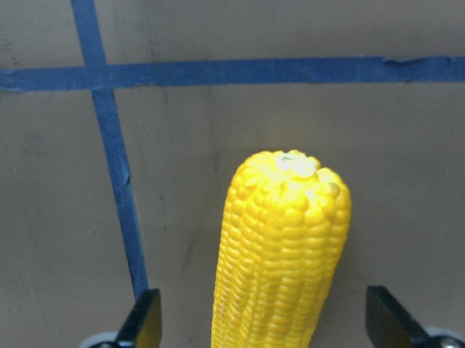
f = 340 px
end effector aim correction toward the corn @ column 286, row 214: right: 0.6 centimeters; up: 4.8 centimeters
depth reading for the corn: 11.7 centimeters
